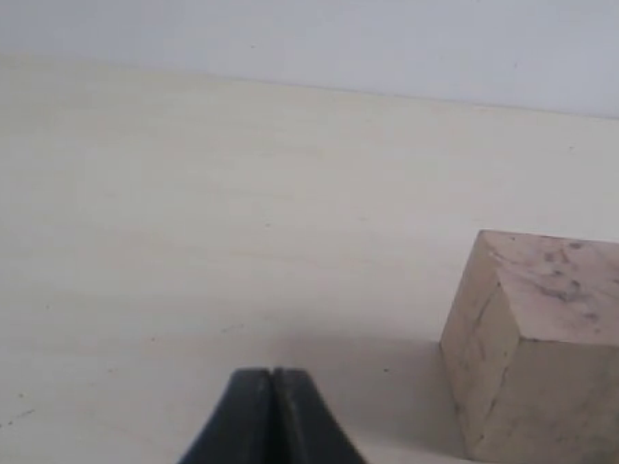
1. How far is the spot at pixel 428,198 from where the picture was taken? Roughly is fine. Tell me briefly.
Looks like 0.52 meters.
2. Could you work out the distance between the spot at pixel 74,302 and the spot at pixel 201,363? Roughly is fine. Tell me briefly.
Best guess: 0.09 meters.
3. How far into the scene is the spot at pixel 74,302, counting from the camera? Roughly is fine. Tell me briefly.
I'd say 0.38 meters.
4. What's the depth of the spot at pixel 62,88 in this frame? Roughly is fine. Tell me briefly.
I'd estimate 0.61 meters.
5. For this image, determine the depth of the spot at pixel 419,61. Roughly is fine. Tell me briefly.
Roughly 0.66 meters from the viewpoint.
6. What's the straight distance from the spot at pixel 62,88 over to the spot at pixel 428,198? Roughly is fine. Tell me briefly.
About 0.34 meters apart.
